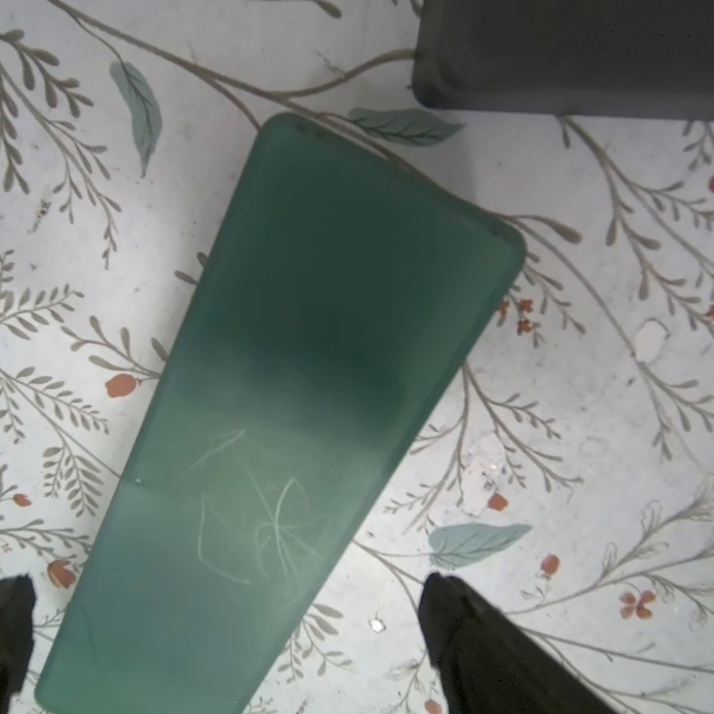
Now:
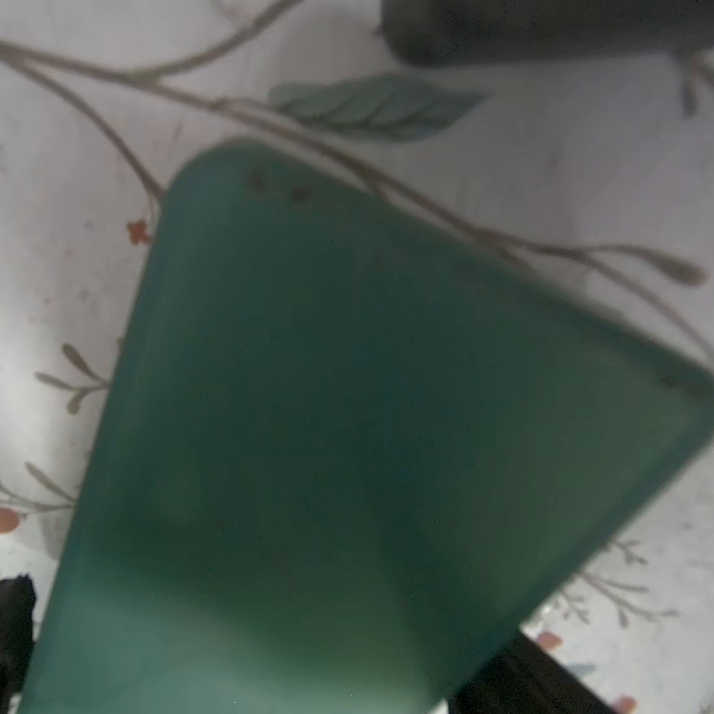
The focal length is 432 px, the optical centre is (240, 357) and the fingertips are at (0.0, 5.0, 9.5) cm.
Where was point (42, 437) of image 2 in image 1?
[168, 318]
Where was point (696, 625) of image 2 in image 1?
[594, 490]
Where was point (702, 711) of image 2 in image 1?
[603, 569]
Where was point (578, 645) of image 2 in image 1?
[519, 506]
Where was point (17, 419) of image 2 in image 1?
[154, 304]
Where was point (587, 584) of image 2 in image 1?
[523, 454]
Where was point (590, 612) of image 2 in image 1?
[526, 477]
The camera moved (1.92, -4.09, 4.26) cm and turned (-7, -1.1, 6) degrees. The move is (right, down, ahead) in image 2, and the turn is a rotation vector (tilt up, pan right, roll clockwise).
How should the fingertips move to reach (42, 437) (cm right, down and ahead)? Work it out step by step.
Same point in image 1: (168, 318)
Lens distortion: small
With the camera's turn undone = (168, 318) rotated by (7, 1.1, -6) degrees = (169, 272)
Parallax in y = 272 − 437 = -165 px
Pixels from centre = 272 − 357 = -85 px
Depth = (focal length × move down − pixels from centre × move ahead) ÷ parallax = (432 × (-4.09) − (-85) × 4.26) ÷ (-165) = (-1766.88 − (-362.1)) ÷ (-165) = -1404.78 ÷ (-165) = 8.5 cm
Right of the camera = (x − centre x) × depth ÷ focal length = (42 − 240) × 8.5 ÷ 432 = -3.9 cm
Down from the camera = (y − centre y) × depth ÷ focal length = (437 − 357) × 8.5 ÷ 432 = 1.6 cm
From the fingertips = (right, down, depth) − fingertips = (-3.9, 1.6, 8.5) − (0.0, 5.0, 9.5) = (-3.9, -3.4, -1.0) cm
Would closing now pinch that exact spot? no
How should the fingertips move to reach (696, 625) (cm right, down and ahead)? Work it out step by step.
Same point in image 1: (594, 490)
Lens distortion: small
With the camera's turn undone = (594, 490) rotated by (7, 1.1, -6) degrees = (608, 398)
Parallax in y = 398 − 625 = -227 px
Pixels from centre = 398 − 357 = 41 px
Depth = (focal length × move down − pixels from centre × move ahead) ÷ parallax = (432 × (-4.09) − 41 × 4.26) ÷ (-227) = (-1766.88 − 174.66) ÷ (-227) = -1941.54 ÷ (-227) = 8.6 cm
Right of the camera ≈ 9.2 cm
Down from the camera ≈ 5.0 cm
From the fingertips = (right, down, depth) − fingertips = (9.2, 5.0, 8.6) − (0.0, 5.0, 9.5) = (9.2, 0.0, -0.9) cm
Would closing now pinch that exact spot? no
